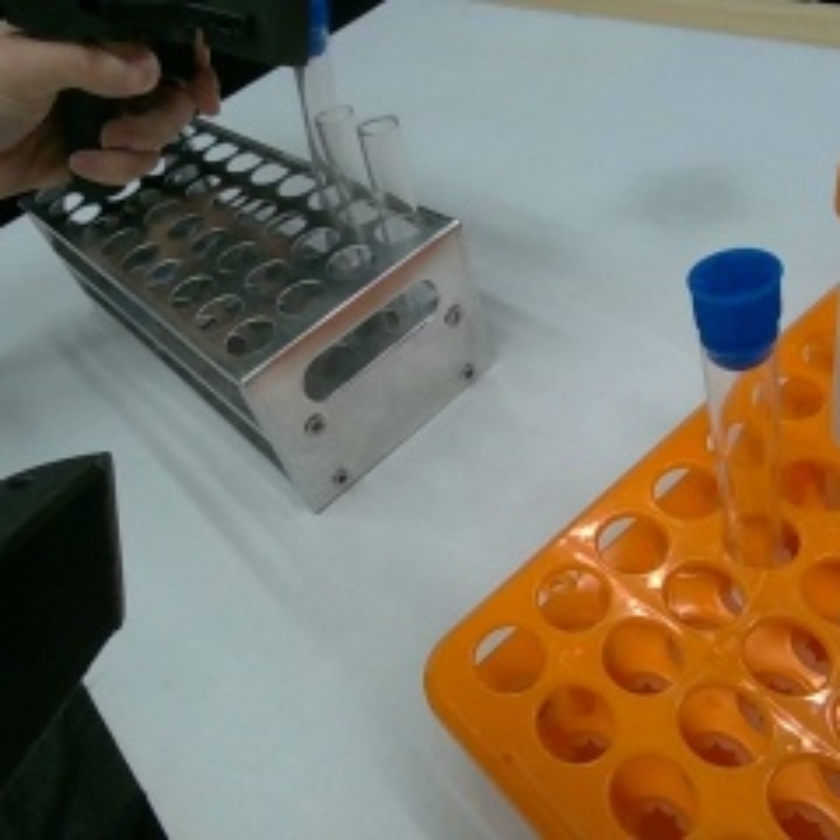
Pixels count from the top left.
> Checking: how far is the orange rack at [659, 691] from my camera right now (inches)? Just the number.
7
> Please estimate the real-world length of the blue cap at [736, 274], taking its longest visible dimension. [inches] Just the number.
1
